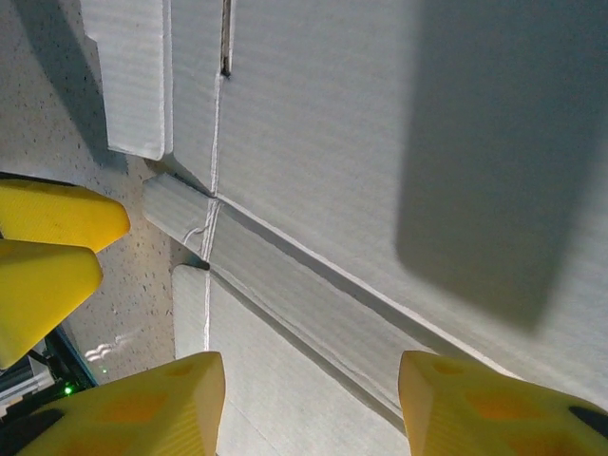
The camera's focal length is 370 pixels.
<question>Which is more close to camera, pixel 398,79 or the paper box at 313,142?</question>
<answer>It's pixel 398,79.</answer>
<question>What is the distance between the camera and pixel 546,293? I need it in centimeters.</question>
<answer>The depth is 7.6 centimeters.</answer>
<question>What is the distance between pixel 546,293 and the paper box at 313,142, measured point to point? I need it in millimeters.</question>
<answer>The distance is about 68 millimeters.</answer>
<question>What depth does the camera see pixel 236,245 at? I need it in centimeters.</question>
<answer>I'd estimate 14.4 centimeters.</answer>
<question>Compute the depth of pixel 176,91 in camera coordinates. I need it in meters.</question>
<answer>0.143 meters or so.</answer>
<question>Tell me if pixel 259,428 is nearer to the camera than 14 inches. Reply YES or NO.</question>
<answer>YES</answer>
